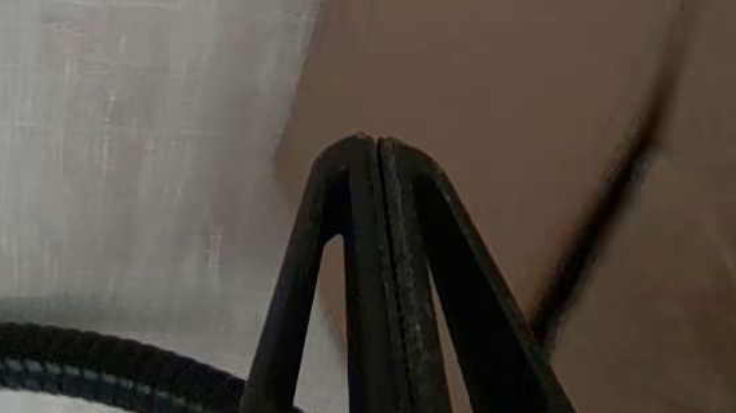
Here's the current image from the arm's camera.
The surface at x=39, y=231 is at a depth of 11.0in.
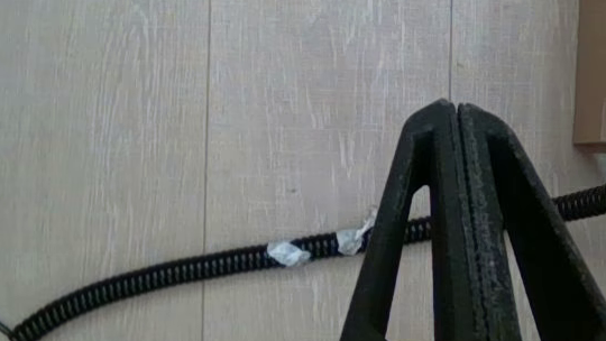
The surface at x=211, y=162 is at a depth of 24.8in.
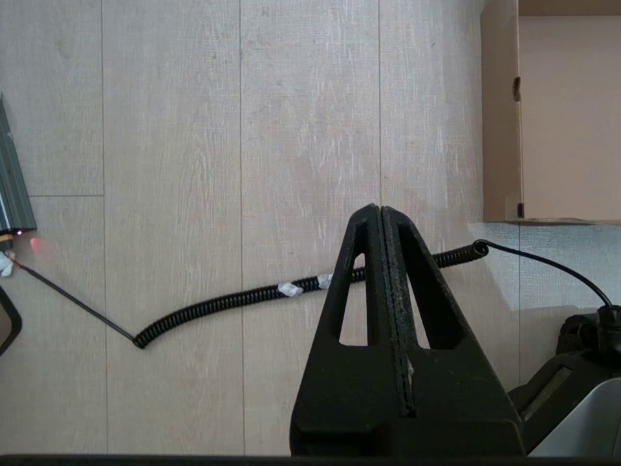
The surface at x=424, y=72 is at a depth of 24.1in.
